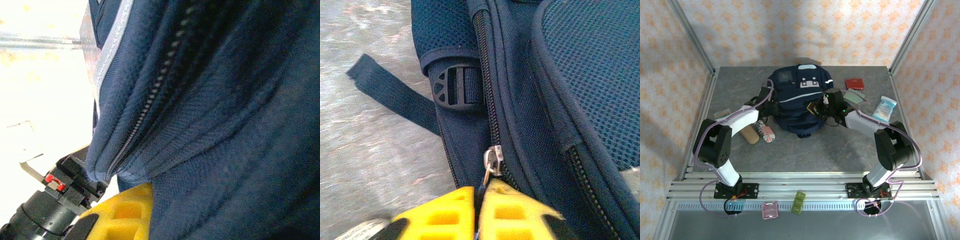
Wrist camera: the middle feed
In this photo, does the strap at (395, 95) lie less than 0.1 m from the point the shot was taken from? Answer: nope
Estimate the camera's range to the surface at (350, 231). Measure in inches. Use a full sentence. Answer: Along the camera's viewing axis, the surface at (350, 231) is 5.4 in out.
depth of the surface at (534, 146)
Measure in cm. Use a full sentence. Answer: In this image, the depth of the surface at (534, 146) is roughly 8.9 cm.
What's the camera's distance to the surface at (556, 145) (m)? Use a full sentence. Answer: Relative to the camera, the surface at (556, 145) sits at a depth of 0.088 m.
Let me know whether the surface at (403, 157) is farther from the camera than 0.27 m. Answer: nope
